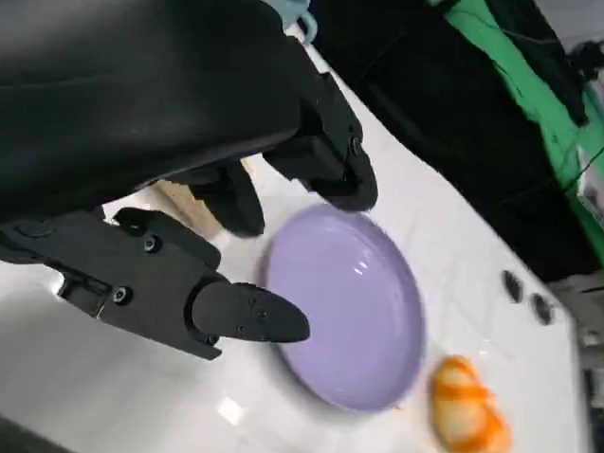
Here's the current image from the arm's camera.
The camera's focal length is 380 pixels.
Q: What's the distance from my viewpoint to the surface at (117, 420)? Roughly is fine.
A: approximately 9 in
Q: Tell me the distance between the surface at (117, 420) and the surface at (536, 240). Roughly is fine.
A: approximately 37 in
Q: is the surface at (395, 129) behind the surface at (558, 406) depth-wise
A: yes
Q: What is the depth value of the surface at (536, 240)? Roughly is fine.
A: approximately 34 in
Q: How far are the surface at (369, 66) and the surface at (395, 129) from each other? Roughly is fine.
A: approximately 6 in
